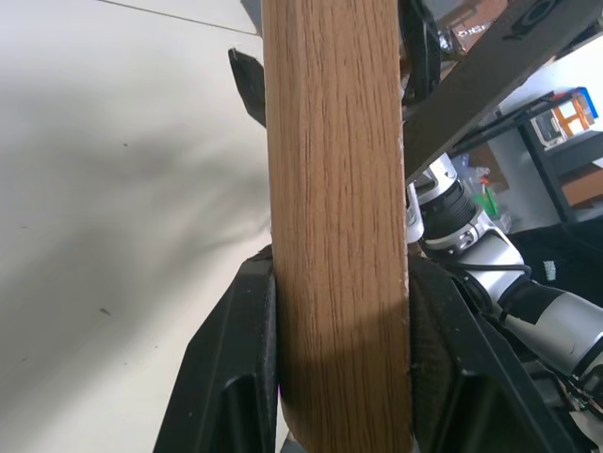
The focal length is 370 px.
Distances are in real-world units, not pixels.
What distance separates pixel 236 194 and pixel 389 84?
30.6cm

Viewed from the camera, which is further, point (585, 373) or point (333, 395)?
point (585, 373)

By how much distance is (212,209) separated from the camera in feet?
1.109

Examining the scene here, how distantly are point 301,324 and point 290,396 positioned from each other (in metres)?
0.018

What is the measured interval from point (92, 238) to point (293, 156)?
197 millimetres

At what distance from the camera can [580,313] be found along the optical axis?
31.8 cm

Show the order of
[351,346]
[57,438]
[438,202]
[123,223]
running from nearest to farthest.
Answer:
[351,346]
[57,438]
[123,223]
[438,202]

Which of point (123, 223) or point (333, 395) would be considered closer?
point (333, 395)

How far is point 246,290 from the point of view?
0.257 ft

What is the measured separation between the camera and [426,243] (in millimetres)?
362

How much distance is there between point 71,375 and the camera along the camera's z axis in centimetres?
19.0

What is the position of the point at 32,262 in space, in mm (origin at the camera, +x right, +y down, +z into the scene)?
(-144, 19, 196)

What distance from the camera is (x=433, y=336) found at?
65 millimetres

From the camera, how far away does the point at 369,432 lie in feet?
0.244

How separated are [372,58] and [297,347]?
0.066 metres

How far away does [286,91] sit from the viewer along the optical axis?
87 mm

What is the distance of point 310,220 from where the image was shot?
78 millimetres

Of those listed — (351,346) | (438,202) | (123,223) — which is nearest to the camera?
(351,346)

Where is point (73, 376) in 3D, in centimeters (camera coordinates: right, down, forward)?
(-11.9, 7.7, 19.1)

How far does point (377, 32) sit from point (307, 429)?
89 mm

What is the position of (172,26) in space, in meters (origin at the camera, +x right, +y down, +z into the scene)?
(-0.143, -0.222, 0.407)

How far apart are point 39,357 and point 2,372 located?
16 mm

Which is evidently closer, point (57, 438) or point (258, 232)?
point (57, 438)
